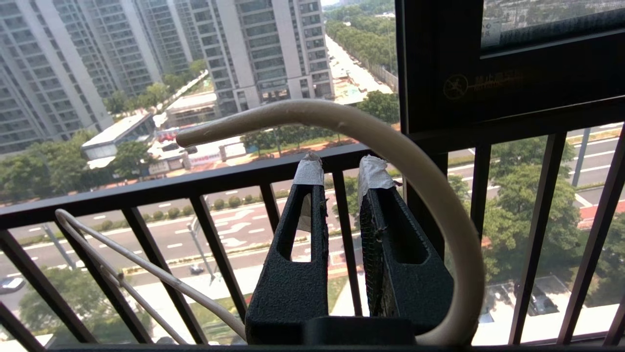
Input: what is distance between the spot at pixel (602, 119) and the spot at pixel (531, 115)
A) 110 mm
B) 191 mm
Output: A) 110 mm
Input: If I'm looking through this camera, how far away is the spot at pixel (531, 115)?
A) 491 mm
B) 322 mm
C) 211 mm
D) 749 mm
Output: A) 491 mm
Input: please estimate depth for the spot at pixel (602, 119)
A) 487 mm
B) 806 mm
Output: A) 487 mm
